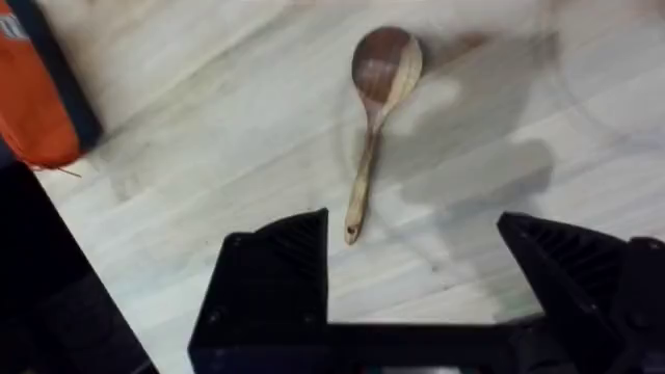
<question>Distance of the surface at (137, 306) from the lens? (in cm)</question>
<answer>approximately 58.7 centimeters</answer>
<question>Camera-to-surface at (117, 355) range? (in cm)</question>
<answer>approximately 208.8 centimeters</answer>
<question>How far back from the lens is the spoon @ (376, 104)? (in cm)</question>
<answer>approximately 39.7 centimeters</answer>
<question>depth of the surface at (315, 125)
(in cm)</question>
<answer>approximately 43.1 centimeters</answer>
<question>Are the camera and the surface at (384, 23) less than 20 centimeters apart?</question>
<answer>no</answer>
<question>Quick check: how far is the spoon @ (376, 104) from the surface at (137, 306)? (in cm)</question>
<answer>approximately 47.9 centimeters</answer>
